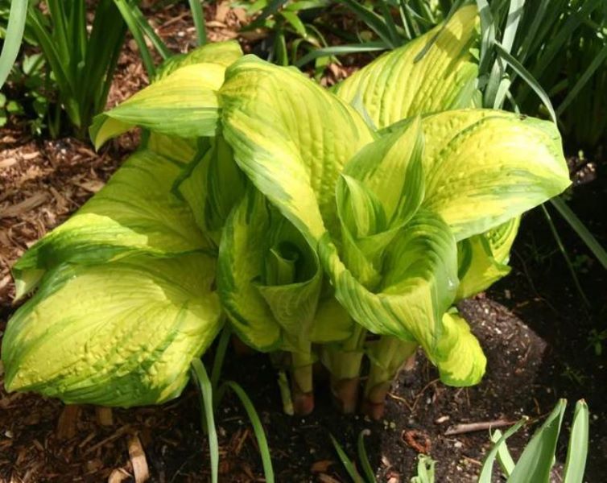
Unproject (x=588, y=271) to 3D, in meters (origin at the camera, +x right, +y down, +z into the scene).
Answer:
(0.53, 0.06, 1.58)

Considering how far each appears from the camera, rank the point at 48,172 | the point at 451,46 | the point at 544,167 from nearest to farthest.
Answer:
the point at 544,167, the point at 451,46, the point at 48,172

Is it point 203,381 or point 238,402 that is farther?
point 238,402

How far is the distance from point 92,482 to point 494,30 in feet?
2.88

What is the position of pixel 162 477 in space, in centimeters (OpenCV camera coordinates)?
(-21, 35, 125)

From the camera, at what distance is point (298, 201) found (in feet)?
3.07

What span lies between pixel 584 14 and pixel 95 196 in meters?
0.78

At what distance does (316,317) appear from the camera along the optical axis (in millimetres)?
1077

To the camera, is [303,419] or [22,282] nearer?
[22,282]

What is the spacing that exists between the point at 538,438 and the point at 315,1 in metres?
1.17

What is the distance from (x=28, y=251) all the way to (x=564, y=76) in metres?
1.18

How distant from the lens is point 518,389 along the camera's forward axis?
142 centimetres

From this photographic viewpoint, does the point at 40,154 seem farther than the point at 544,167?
Yes

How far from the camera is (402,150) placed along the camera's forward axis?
99 cm

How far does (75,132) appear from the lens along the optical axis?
65.2 inches

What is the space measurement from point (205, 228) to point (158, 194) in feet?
0.32

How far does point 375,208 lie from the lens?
3.31ft

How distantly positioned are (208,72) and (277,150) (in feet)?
0.75

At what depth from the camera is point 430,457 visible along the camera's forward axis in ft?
4.23

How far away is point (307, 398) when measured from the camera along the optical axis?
1284mm

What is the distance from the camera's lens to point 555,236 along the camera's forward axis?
145cm

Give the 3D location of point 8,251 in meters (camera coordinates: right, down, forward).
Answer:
(-0.52, 0.02, 1.48)

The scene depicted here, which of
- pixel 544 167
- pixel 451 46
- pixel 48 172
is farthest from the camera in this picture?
pixel 48 172
